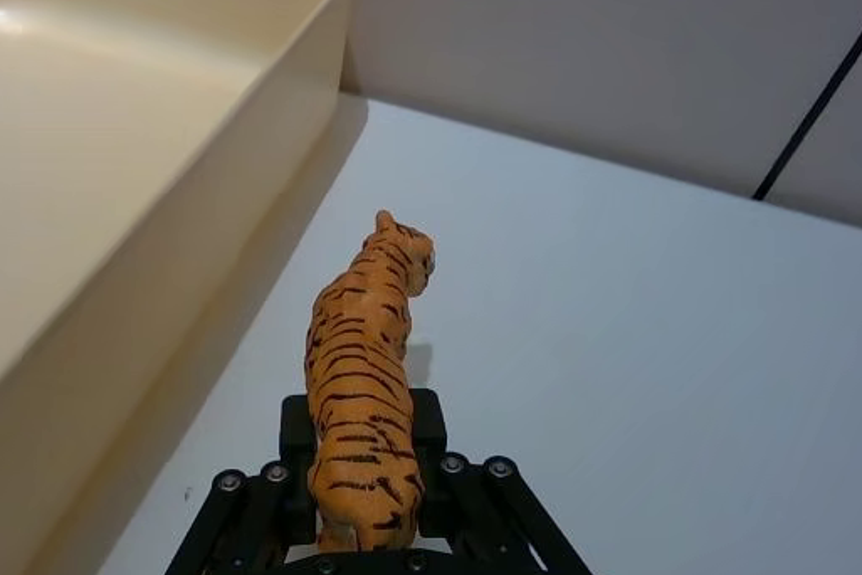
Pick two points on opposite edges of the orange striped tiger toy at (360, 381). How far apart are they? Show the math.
Real span ≈ 2.5 cm
Endpoints: (305, 379), (409, 384)
Span in the image = √((409 - 305)² + (384 - 379)²) = 104 px
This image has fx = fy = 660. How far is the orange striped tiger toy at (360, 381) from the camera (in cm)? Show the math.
Distance from the camera = focal length × real span / span in the image = 660 × 2.5 / 104 = 15.9 cm
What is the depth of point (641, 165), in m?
0.314
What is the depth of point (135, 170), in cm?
29.3
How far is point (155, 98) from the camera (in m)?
0.326
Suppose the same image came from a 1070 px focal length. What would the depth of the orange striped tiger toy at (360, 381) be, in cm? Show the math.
Distance from the camera = focal length × real span / span in the image = 1070 × 2.5 / 104 = 25.7 cm
